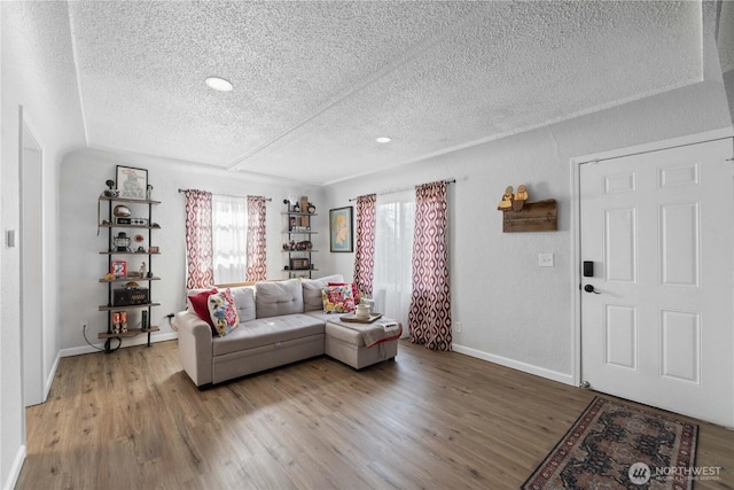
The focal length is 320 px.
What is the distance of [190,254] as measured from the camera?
466 cm

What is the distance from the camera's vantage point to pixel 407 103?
263 centimetres

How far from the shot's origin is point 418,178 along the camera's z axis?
448cm

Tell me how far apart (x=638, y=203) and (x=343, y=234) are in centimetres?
409

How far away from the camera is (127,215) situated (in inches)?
162

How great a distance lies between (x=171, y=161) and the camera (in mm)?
4238

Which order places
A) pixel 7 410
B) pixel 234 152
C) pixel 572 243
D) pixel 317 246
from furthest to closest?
1. pixel 317 246
2. pixel 234 152
3. pixel 572 243
4. pixel 7 410

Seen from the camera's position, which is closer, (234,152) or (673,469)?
(673,469)

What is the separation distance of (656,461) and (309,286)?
366 centimetres

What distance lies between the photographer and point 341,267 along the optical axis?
5.84 metres

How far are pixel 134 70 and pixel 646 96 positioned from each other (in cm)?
366

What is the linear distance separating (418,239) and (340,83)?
2540 mm

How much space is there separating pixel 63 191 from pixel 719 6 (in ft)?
19.3

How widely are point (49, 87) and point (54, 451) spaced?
7.97ft

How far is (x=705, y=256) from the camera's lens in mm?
2406

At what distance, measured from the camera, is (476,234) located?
3832 millimetres

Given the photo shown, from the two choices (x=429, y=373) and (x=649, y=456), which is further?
(x=429, y=373)

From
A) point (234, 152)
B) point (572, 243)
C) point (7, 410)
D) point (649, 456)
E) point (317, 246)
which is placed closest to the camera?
point (7, 410)

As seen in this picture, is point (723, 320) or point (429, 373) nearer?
point (723, 320)

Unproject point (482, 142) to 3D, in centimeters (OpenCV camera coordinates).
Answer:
(126, -112, 350)

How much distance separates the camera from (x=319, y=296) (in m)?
4.42

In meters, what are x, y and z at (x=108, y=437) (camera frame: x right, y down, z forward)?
(-1.78, 1.33, 2.20)

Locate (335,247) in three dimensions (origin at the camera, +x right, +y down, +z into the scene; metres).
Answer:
(-0.59, 0.04, 5.93)
